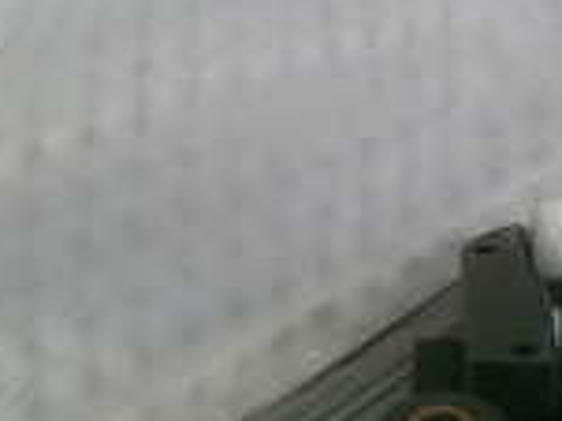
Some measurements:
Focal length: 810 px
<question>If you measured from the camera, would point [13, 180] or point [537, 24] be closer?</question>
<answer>Point [13, 180] sits closer.</answer>
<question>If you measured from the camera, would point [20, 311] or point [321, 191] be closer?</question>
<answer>Point [20, 311] sits closer.</answer>
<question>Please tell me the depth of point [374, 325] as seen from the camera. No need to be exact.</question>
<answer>Roughly 12 cm from the viewpoint.</answer>
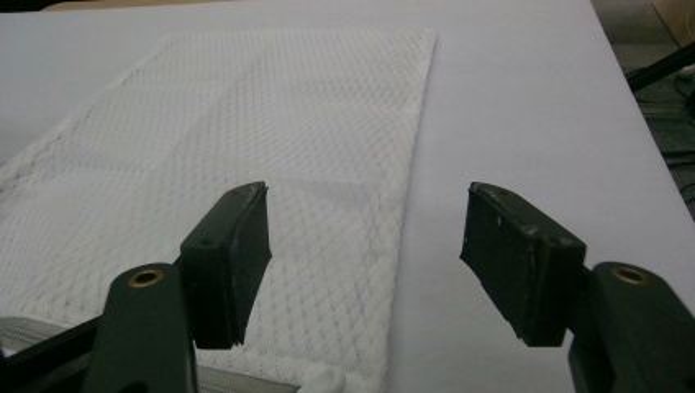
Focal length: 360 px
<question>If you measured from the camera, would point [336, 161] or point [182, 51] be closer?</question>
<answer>Point [336, 161] sits closer.</answer>
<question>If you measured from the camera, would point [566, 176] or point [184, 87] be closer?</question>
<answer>Point [566, 176] sits closer.</answer>
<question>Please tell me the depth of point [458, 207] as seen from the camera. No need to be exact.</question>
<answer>Roughly 18 cm from the viewpoint.</answer>
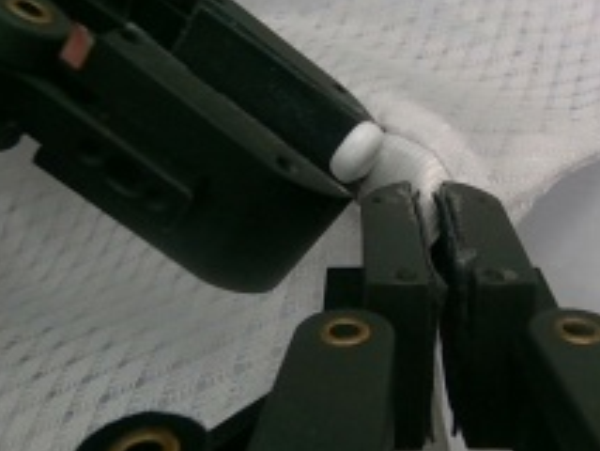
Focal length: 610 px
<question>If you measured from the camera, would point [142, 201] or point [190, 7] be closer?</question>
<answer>Point [142, 201] sits closer.</answer>
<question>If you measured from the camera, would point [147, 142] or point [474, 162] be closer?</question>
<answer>Point [147, 142] sits closer.</answer>
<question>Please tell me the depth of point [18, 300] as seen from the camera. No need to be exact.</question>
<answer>Roughly 15 cm from the viewpoint.</answer>
